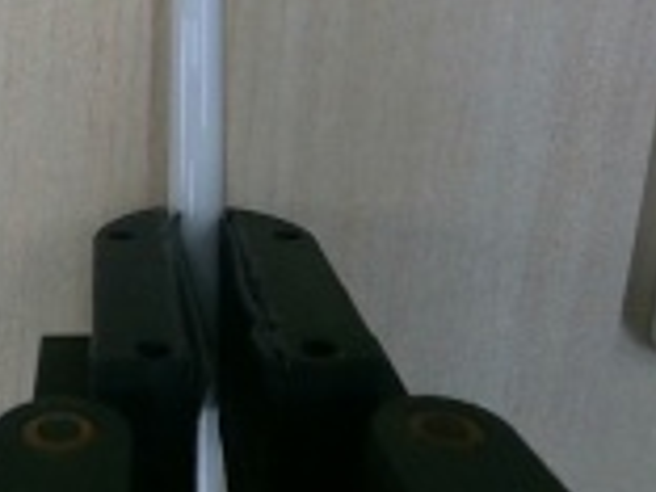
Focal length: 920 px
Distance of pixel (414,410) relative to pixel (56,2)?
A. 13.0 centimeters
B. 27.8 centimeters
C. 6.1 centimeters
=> C
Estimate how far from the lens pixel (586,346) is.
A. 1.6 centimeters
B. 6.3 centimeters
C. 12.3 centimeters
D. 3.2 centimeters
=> C
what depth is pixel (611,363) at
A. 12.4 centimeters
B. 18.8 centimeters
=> A
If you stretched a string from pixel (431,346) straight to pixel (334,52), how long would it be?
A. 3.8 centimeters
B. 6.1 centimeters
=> A
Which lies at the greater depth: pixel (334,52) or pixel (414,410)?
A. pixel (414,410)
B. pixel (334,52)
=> B
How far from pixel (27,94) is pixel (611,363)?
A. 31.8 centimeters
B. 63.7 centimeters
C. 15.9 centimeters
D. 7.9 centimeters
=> D
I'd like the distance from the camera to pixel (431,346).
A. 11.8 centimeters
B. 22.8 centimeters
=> A
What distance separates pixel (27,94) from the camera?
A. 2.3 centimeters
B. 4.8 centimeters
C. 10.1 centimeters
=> C
